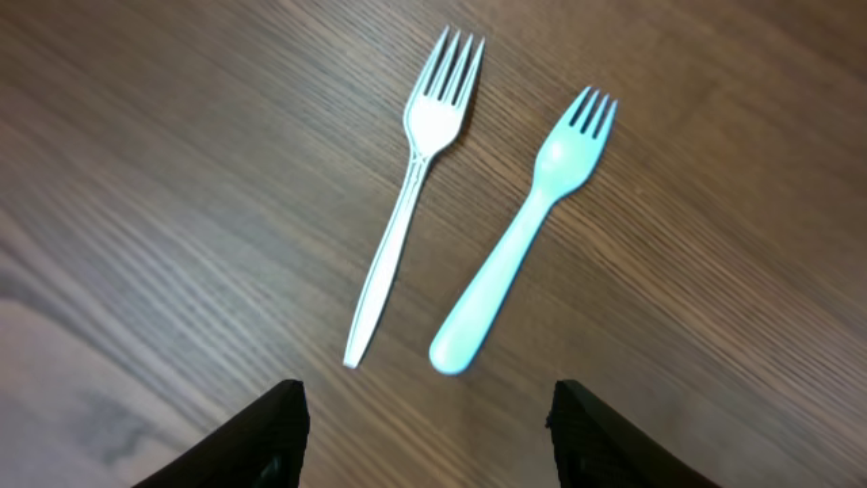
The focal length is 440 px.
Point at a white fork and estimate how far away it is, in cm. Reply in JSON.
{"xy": [438, 102], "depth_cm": 20.9}
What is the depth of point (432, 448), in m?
0.24
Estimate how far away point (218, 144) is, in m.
0.23
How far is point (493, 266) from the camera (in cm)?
22.3
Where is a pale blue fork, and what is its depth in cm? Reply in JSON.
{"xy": [573, 147], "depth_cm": 20.6}
